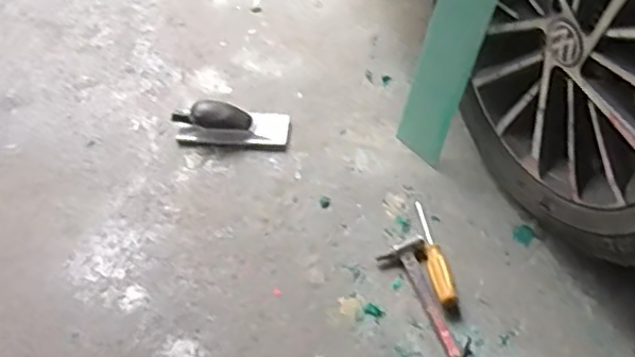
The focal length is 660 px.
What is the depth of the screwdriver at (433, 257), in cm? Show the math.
Edge pixels: (416, 201), (452, 313)
Actual size across the line of sight ~ 18.3 cm
Apparent size = sqrt((452 - 416)**2 + (313 - 201)**2) = 118 px
Depth = focal length * actual size / apparent size = 660 * 18.3 / 118 = 102.4 cm
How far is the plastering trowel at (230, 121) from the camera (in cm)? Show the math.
Edge pixels: (171, 120), (291, 127)
Actual size across the line of sight ~ 21.5 cm
Apparent size = sqrt((291 - 171)**2 + (127 - 120)**2) = 120 px
Depth = focal length * actual size / apparent size = 660 * 21.5 / 120 = 118.2 cm
